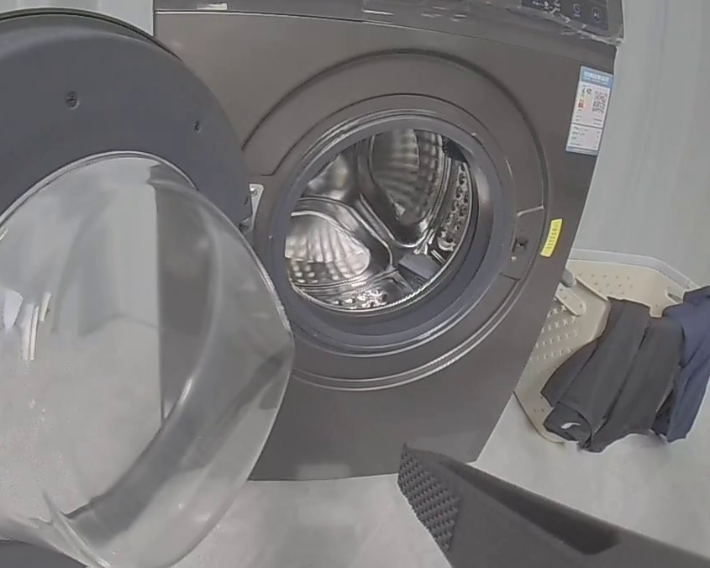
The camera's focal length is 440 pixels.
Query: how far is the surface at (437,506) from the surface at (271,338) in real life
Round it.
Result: 26cm
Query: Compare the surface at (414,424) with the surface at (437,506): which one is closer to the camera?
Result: the surface at (437,506)
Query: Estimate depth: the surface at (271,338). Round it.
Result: 35cm
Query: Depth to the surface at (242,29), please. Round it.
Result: 38cm
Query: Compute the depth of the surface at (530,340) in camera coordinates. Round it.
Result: 73cm
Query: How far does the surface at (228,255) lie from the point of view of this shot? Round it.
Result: 31cm
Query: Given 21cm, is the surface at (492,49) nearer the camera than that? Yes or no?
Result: no
